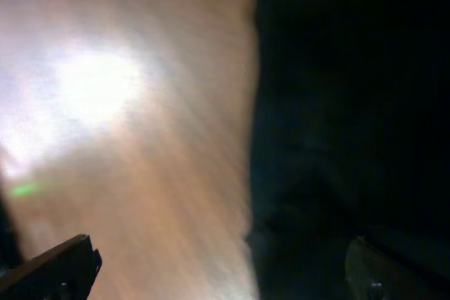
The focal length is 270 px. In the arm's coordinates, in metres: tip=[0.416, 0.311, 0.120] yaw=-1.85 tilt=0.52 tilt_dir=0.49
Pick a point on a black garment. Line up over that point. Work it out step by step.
Black garment: pixel (371, 146)
Spot straight below the gripper: (282, 185)
Gap right in the image ≈ 0.061 m
Gap up in the image ≈ 0.032 m
Image right, in the arm's axes = (cos(yaw), sin(yaw)) = (cos(-1.85), sin(-1.85)) = (-0.276, -0.961)
Image up, in the arm's axes = (-sin(yaw), cos(yaw)) = (0.961, -0.276)
Move = gap right × image right + gap up × image up = 0.061 × (-0.276, -0.961) + 0.032 × (0.961, -0.276) = (0.014, -0.067) m
New position = tip + move = (0.416, 0.311) + (0.014, -0.067) = (0.430, 0.244) m
Length of the move = √(0.014² + (-0.067)²) = 0.068 m
Lined up before the move (within 0.02 m)? 0.068 ≥ 0.02, so no
